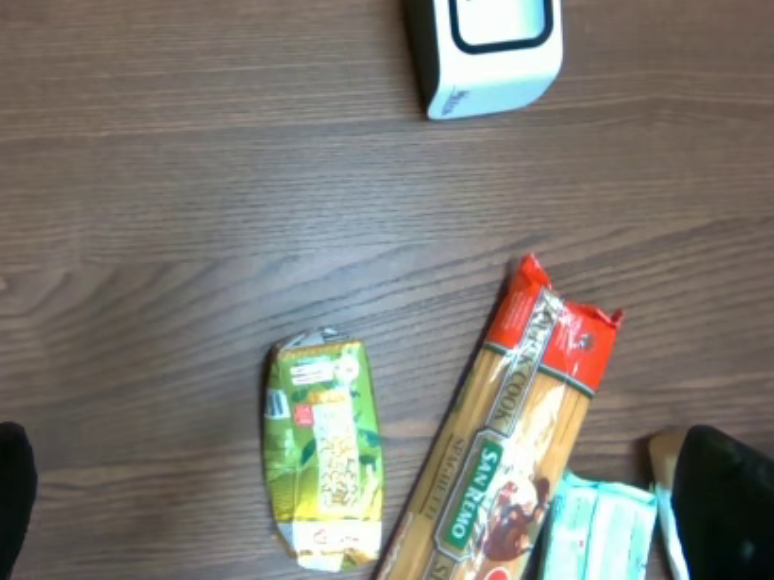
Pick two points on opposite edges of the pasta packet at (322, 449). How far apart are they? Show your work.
Actual size ≈ 7.2 cm
Edge pixels: (265, 449), (380, 449)
Size in pixels = 380 - 265 = 115 px
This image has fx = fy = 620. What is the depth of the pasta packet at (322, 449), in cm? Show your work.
Distance = focal length · actual size / size in pixels = 620 · 7.2 / 115 = 38.8 cm
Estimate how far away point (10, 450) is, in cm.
9.0
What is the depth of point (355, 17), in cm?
45.6
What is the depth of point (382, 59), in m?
0.454
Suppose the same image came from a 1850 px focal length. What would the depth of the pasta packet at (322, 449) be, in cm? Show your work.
Distance = focal length · actual size / size in pixels = 1850 · 7.2 / 115 = 115.8 cm
